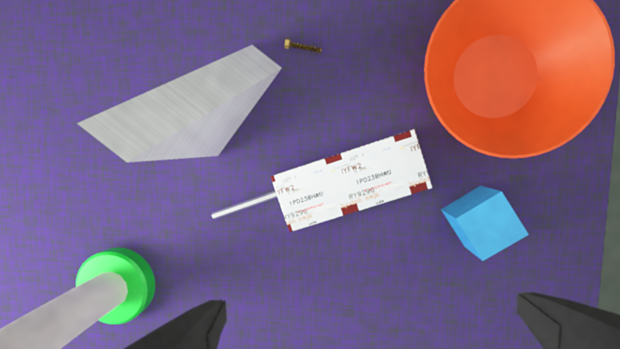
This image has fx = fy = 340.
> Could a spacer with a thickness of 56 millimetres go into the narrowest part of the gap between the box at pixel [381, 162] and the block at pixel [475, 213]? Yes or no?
no
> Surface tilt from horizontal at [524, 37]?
approximately 48 deg
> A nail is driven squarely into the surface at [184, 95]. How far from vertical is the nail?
approximately 54 deg
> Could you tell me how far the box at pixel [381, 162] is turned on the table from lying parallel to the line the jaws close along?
approximately 17 deg
